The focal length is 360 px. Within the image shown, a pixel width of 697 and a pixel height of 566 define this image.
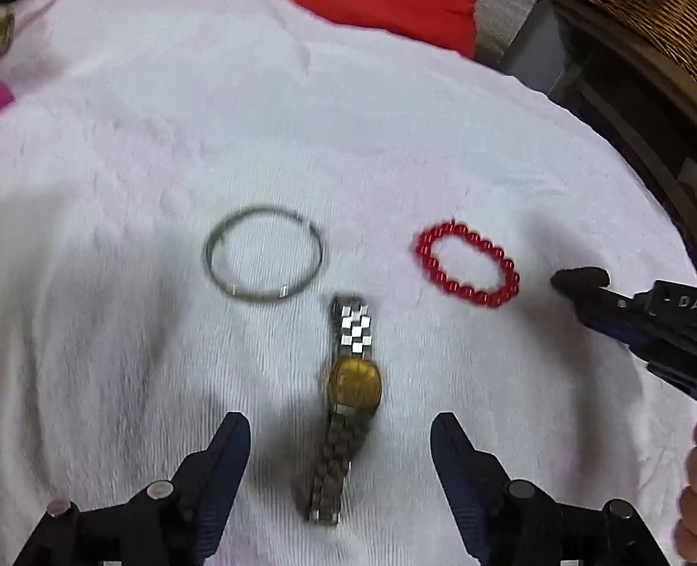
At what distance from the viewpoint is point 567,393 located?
0.177 m

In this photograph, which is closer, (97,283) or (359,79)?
(97,283)

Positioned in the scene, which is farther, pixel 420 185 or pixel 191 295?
pixel 420 185

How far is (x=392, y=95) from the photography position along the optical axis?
31.5cm

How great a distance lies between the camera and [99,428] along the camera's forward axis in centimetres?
11.1

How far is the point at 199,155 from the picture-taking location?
20.6 cm

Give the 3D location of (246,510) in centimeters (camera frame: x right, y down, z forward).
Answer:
(-3.8, 8.5, 11.3)

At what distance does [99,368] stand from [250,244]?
97 millimetres

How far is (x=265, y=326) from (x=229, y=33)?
1.212 feet

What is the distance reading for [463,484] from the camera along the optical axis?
0.081 meters

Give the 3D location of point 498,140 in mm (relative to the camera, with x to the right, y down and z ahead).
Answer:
(149, -146, 321)

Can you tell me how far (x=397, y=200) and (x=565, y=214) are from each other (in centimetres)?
16.9

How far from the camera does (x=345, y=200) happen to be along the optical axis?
0.212 metres

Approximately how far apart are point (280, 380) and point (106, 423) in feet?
0.255

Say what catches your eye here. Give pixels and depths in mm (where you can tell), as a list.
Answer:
- red bead bracelet (468, 265)
- gold-faced watch (347, 394): 137 mm
- thin metal bangle (265, 259)
- pale pink textured cloth (397, 129): 273 mm

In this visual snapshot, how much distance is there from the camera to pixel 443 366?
0.168m

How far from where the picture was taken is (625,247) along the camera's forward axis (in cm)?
30.2

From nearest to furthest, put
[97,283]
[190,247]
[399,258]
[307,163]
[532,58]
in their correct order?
[97,283] → [190,247] → [399,258] → [307,163] → [532,58]
